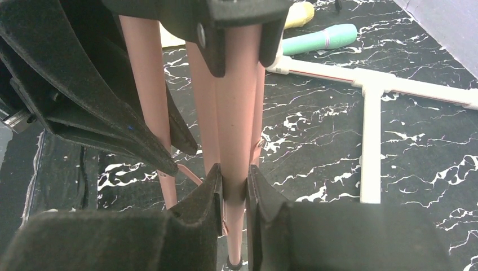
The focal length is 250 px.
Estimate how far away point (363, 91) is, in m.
0.431
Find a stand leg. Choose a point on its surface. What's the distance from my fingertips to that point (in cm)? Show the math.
Where the fingertips would meet: pixel (236, 169), depth ≈ 14.9 cm
Stand leg: pixel (236, 87), depth ≈ 9.1 cm
Ahead = object depth − fingertip depth = 9.1 − 14.9 = -5.8 cm
Right of the fingertips ≈ 0.1 cm
Down from the fingertips ≈ -3.8 cm
Distance = √(ahead² + right² + down²) = √((-5.8)² + 0.1² + (-3.8)²) = 6.9 cm
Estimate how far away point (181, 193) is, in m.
0.358
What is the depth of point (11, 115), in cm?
13.2
